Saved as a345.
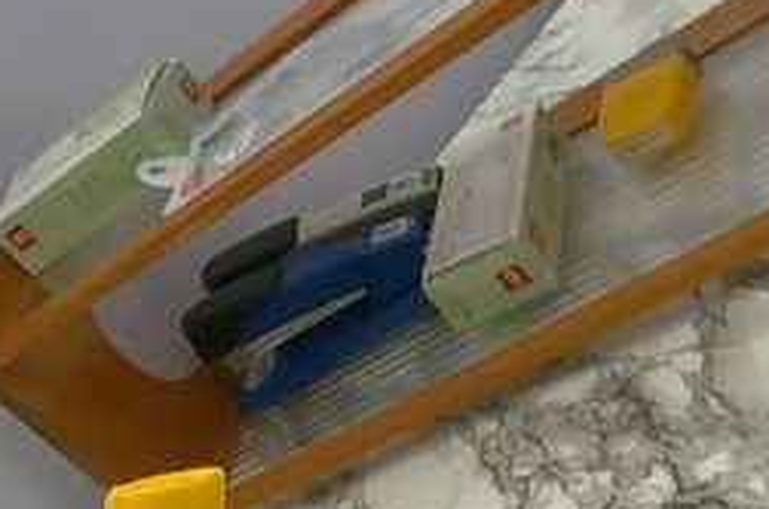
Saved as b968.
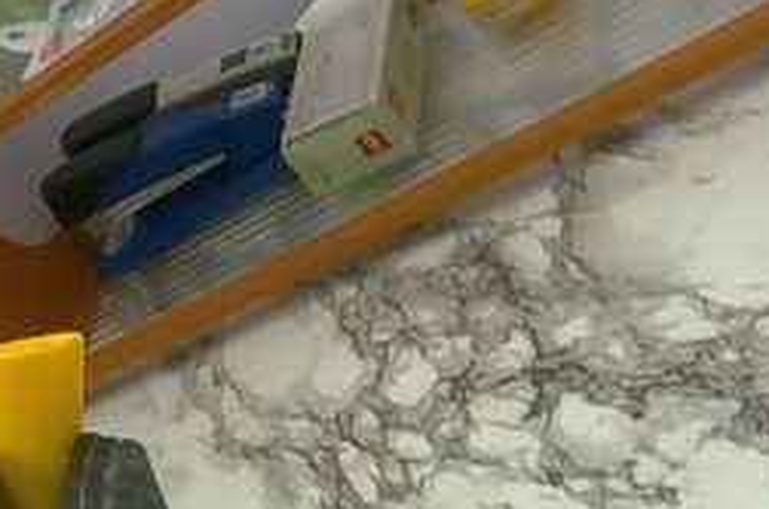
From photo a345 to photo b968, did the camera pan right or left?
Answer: Right
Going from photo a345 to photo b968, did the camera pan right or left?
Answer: Right
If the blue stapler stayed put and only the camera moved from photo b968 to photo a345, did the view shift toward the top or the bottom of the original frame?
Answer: The top
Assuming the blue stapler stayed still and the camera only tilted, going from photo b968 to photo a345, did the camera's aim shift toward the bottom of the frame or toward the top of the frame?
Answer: Toward the top of the frame
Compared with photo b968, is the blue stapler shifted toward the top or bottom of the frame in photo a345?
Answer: Bottom
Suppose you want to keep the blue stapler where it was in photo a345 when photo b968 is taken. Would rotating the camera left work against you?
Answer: No
